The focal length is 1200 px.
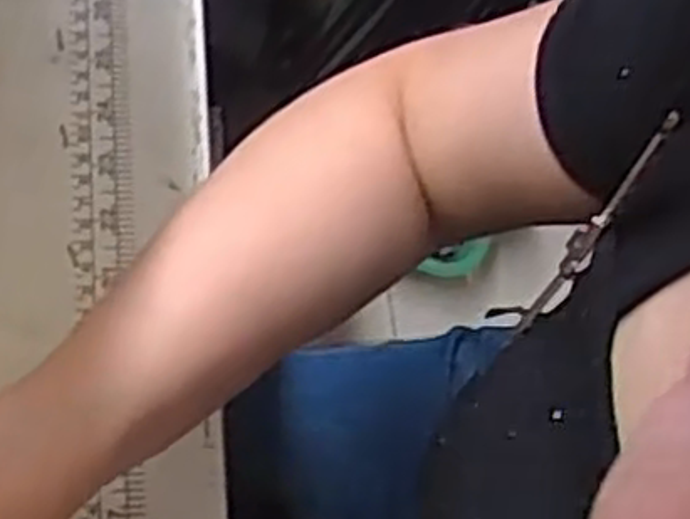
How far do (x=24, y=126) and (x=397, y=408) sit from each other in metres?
0.256

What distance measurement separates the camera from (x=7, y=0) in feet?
1.767

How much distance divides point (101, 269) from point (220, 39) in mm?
782

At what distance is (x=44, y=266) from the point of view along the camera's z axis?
19.72 inches

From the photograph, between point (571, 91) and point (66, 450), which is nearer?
point (66, 450)

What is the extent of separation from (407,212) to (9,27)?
217 millimetres

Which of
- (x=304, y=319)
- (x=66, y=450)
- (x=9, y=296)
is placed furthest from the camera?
(x=9, y=296)

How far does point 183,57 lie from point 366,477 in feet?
0.795

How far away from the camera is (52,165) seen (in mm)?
511

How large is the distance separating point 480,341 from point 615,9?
0.347 metres

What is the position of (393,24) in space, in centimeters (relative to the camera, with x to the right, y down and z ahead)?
(5.5, -26.5, 135.8)

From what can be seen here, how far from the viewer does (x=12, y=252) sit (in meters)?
0.497

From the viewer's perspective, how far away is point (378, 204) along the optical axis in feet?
1.377

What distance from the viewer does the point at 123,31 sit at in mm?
540

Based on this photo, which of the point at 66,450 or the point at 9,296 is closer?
the point at 66,450

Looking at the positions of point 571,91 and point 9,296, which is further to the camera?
point 9,296

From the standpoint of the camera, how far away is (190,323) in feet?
1.171

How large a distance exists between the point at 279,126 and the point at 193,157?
9.3 centimetres

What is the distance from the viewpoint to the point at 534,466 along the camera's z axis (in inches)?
13.84

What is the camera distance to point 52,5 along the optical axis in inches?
21.26

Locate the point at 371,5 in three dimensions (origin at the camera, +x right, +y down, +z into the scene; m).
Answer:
(0.030, -0.281, 1.335)

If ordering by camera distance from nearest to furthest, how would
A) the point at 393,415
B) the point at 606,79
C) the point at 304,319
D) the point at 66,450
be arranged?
1. the point at 66,450
2. the point at 606,79
3. the point at 304,319
4. the point at 393,415

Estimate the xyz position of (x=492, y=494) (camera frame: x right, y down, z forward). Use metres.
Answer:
(0.044, 0.071, 0.365)
